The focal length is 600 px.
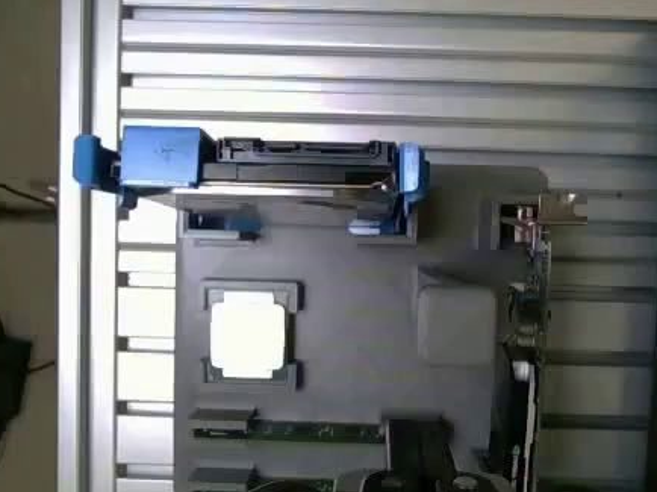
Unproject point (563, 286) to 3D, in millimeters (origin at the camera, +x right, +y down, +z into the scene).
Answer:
(142, 24, 349)

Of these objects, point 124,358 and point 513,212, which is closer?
point 513,212

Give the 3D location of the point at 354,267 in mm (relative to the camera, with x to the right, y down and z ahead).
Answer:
(16, 12, 349)

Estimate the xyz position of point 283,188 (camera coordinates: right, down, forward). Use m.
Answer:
(-0.015, -0.020, 0.207)

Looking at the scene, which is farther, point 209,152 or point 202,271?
point 202,271

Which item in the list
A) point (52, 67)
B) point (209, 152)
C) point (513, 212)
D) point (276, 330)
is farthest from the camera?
point (52, 67)

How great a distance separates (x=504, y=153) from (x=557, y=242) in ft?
0.20

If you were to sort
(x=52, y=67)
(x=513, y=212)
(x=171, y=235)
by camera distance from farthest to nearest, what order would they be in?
(x=52, y=67) → (x=171, y=235) → (x=513, y=212)

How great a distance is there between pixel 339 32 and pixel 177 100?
106 millimetres

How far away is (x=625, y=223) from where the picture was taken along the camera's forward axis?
13.59 inches

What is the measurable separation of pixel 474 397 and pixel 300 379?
103 millimetres

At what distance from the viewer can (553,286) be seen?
1.147 feet

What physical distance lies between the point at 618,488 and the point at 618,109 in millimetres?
229

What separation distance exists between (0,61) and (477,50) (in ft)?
4.05

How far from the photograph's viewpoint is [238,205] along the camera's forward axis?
248mm

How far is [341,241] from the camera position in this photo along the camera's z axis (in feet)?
1.15

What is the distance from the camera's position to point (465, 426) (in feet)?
1.12

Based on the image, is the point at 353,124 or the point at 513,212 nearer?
the point at 513,212

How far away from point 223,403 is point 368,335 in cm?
9.5

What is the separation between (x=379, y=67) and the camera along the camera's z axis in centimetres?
36.0

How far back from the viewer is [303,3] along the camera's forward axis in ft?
1.19

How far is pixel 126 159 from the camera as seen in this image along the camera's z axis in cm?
20.4

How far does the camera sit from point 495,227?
0.32m
